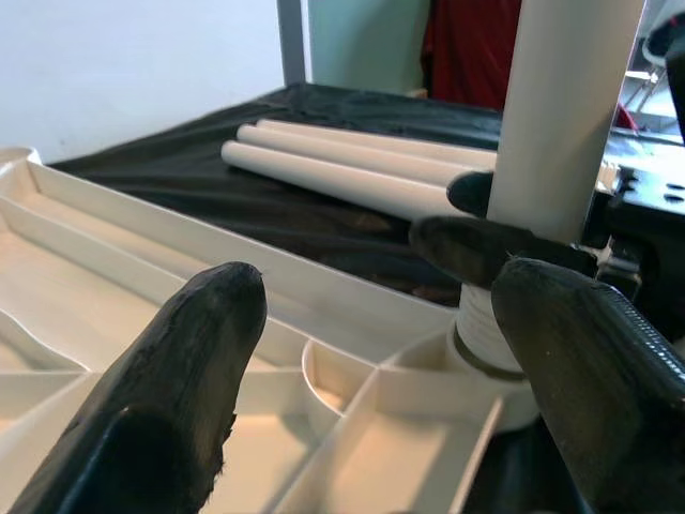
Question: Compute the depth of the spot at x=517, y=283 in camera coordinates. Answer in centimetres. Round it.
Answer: 9

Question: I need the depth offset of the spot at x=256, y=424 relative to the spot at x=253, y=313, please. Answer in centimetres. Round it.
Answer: 9

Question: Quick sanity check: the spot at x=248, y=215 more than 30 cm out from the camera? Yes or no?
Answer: Yes.

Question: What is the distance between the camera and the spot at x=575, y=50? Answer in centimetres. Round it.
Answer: 13

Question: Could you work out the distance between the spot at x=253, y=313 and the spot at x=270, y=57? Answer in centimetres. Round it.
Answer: 88

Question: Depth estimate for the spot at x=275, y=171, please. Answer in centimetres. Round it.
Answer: 41

